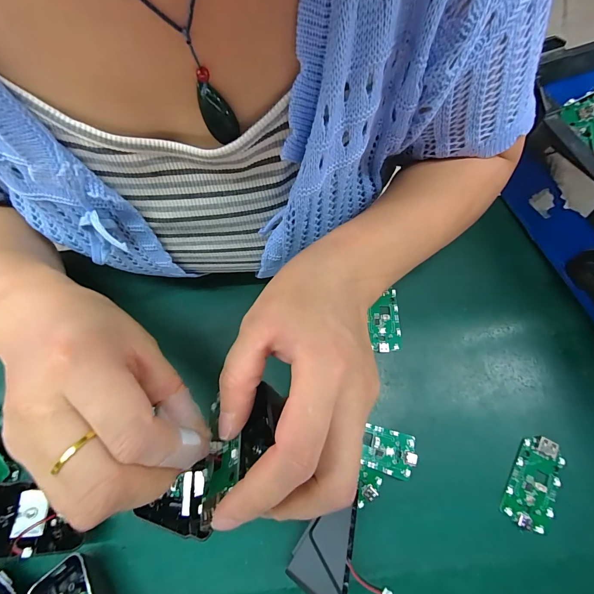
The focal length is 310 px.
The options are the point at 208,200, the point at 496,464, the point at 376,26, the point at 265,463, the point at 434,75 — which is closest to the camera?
the point at 265,463

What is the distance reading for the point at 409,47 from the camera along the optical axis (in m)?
0.157

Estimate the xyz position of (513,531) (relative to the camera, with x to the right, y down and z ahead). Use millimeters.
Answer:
(154, 167, 227)

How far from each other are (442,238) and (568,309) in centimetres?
15.1

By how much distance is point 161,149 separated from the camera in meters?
0.169

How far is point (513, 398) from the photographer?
0.257m

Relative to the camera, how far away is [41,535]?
0.714ft

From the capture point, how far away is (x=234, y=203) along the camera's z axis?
0.203m

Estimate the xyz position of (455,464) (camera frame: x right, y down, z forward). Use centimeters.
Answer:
(12.2, 12.9, 24.4)

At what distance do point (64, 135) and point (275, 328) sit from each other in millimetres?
146

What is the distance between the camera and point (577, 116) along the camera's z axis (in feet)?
0.990

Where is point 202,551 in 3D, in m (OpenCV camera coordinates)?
(-0.069, 0.185, 0.227)

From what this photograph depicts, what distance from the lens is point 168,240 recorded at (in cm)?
22.1

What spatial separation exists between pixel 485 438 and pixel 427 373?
6.3 cm

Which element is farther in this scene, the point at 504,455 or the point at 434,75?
the point at 504,455

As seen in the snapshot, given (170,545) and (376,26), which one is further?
(170,545)

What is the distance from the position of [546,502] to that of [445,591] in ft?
0.317

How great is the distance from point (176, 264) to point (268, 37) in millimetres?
155

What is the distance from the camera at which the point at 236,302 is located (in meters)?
0.293

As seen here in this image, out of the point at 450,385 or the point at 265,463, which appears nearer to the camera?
the point at 265,463

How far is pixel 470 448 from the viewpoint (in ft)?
0.812

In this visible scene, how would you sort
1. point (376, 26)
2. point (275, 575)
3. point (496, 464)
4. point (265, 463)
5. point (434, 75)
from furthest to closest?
1. point (496, 464)
2. point (275, 575)
3. point (434, 75)
4. point (376, 26)
5. point (265, 463)

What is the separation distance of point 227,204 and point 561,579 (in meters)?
0.337
